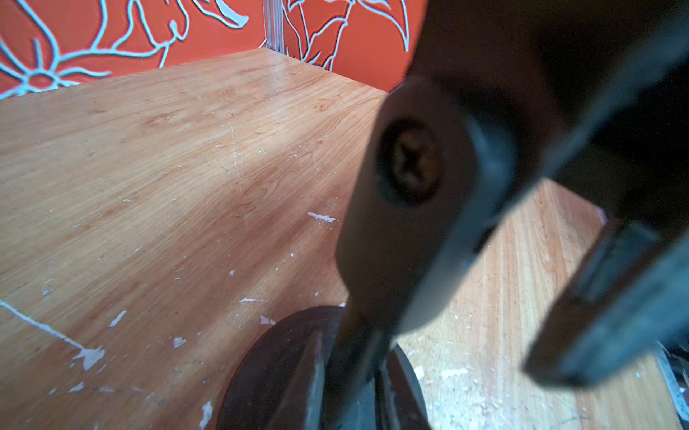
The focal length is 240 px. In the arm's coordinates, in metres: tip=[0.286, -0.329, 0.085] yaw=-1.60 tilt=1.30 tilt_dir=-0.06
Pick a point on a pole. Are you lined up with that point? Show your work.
Pole: pixel (303, 394)
Where the gripper would land if lowered straight down: (333, 394)
Error right in the image ≈ -0.015 m
Error up in the image ≈ -0.022 m
Image right, in the arm's axes = (cos(yaw), sin(yaw)) = (cos(-1.60), sin(-1.60)) = (-0.029, -1.000)
Image up, in the arm's axes = (-sin(yaw), cos(yaw)) = (1.000, -0.029)
Move = error right × image right + error up × image up = -0.015 × (-0.029, -1.000) + (-0.022) × (1.000, -0.029) = (-0.022, 0.016) m
Target = tip + move = (0.286, -0.329) + (-0.022, 0.016) = (0.264, -0.313) m
Distance to move = √((-0.022)² + 0.016²) = 0.027 m
Lined up (within 0.02 m)? 0.027 ≥ 0.02, so no
